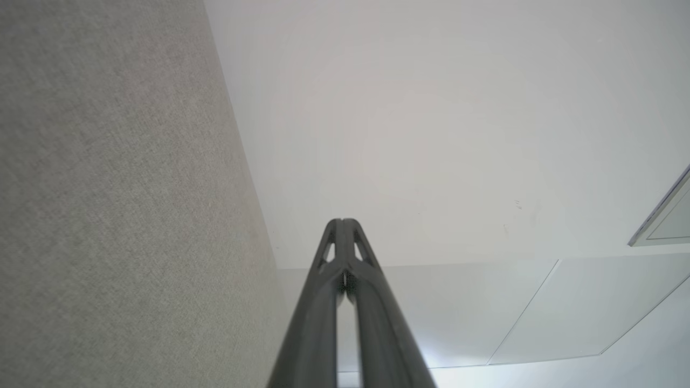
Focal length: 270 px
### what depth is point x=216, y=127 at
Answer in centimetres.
Close to 31.1 cm.

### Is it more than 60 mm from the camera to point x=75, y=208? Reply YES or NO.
YES.

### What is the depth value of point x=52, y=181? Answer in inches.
Point x=52, y=181 sits about 5.0 in away.

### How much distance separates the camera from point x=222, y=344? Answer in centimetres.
It's 29.4 cm away.

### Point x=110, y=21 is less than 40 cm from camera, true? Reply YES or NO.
YES.

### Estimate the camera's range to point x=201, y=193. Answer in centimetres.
Its depth is about 26.6 cm.

